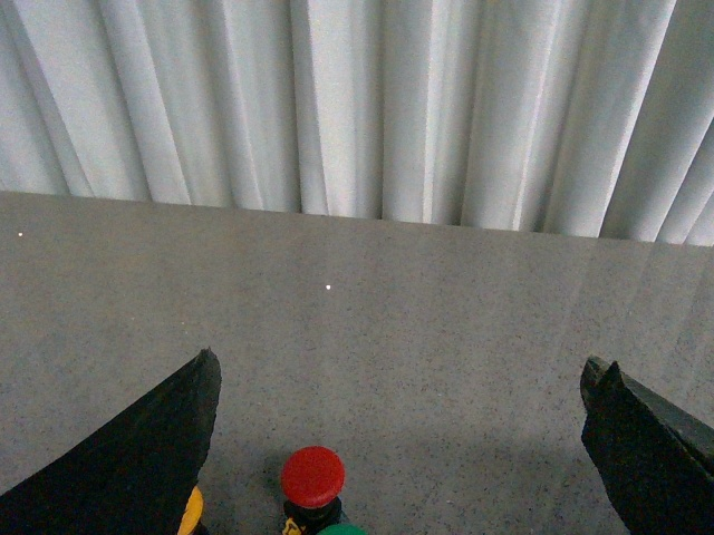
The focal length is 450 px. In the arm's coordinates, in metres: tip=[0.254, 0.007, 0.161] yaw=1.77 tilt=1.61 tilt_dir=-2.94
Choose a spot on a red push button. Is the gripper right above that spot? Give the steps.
Red push button: at (314, 480)
Where the gripper would land: below the picture
Gap right in the picture ~ -0.029 m
Gap up in the picture ~ 0.093 m
Picture right, in the arm's axes = (cos(yaw), sin(yaw)) = (cos(1.77), sin(1.77)) = (-0.198, 0.980)
Picture up, in the arm's axes = (-sin(yaw), cos(yaw)) = (-0.980, -0.198)
Move = gap right * picture right + gap up * picture up = -0.029 * (-0.198, 0.980) + 0.093 * (-0.980, -0.198) = (-0.085, -0.047) m
Target = tip + move = (0.254, 0.007) + (-0.085, -0.047) = (0.169, -0.040) m
Length of the move = sqrt((-0.085)**2 + (-0.047)**2) = 0.097 m
Lined up (within 0.02 m)? 0.097 >= 0.02, so no
